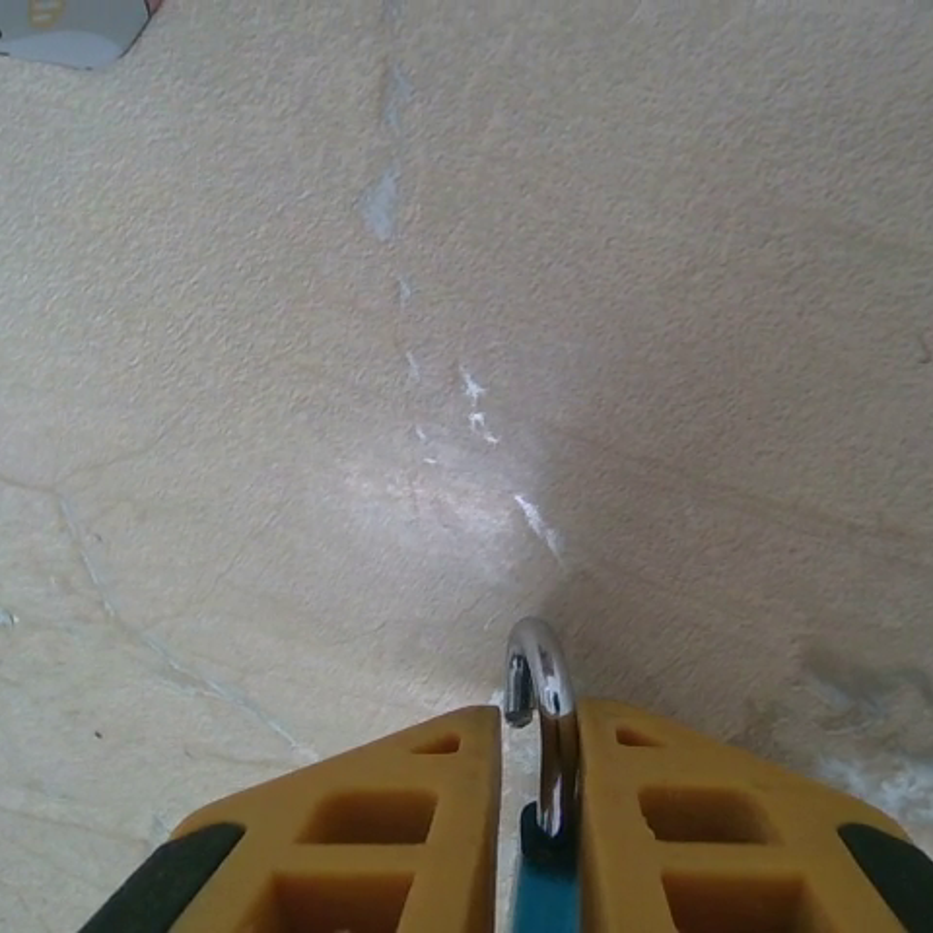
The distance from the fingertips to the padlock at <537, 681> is 1.0 cm.
